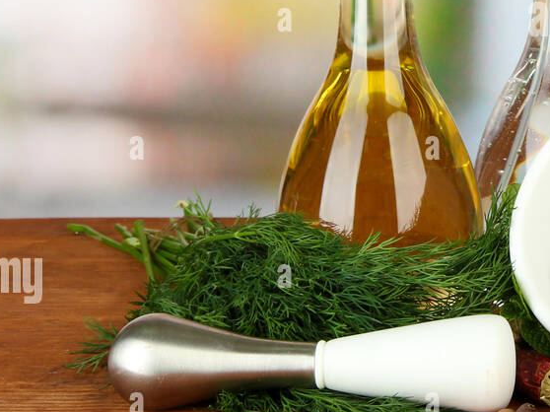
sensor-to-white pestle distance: 25.5 in.
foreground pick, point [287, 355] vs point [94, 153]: Point [287, 355].
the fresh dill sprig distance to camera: 27.0 in.
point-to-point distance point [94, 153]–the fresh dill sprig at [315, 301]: 10.3 in.
